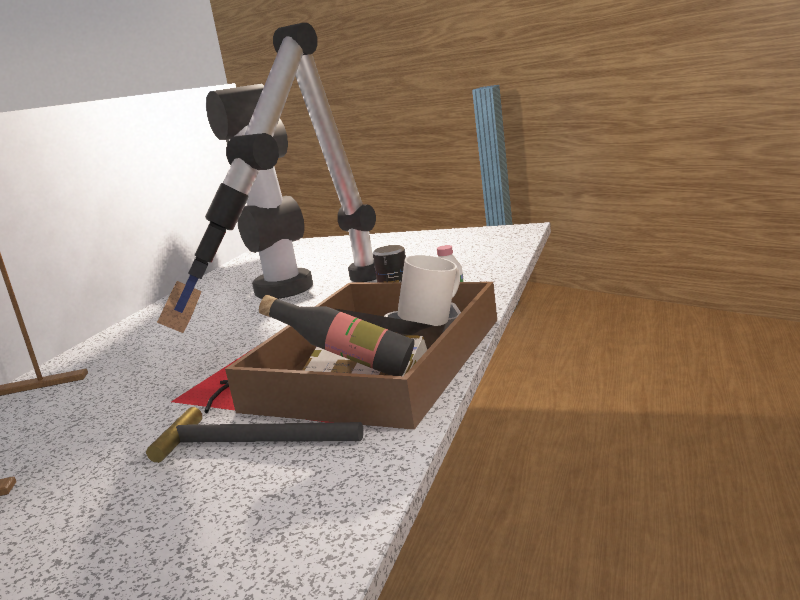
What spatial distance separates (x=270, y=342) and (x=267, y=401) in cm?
13.1

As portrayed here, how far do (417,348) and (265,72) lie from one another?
4.731 m

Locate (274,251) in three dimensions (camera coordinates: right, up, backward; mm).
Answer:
(-290, 112, -1591)

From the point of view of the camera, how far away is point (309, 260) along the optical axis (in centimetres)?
190.3

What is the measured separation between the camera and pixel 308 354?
48.32 inches

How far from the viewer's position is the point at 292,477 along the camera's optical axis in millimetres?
862

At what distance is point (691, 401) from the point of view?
8.096 feet

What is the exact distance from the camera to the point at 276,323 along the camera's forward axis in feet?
4.705

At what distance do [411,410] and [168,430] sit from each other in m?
0.349

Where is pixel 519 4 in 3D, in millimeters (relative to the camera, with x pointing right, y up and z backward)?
(602, 1488, -3474)

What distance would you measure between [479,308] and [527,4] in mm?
2756

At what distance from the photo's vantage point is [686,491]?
1995mm

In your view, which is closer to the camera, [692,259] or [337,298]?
[337,298]

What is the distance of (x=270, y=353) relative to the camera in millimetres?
1124

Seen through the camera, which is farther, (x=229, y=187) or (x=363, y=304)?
(x=363, y=304)

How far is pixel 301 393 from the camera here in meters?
0.990

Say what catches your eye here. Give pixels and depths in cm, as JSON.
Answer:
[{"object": "hammer", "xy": [247, 433], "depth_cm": 95.0}, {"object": "box", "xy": [174, 315], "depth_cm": 118.3}]

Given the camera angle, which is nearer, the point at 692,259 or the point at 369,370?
the point at 369,370
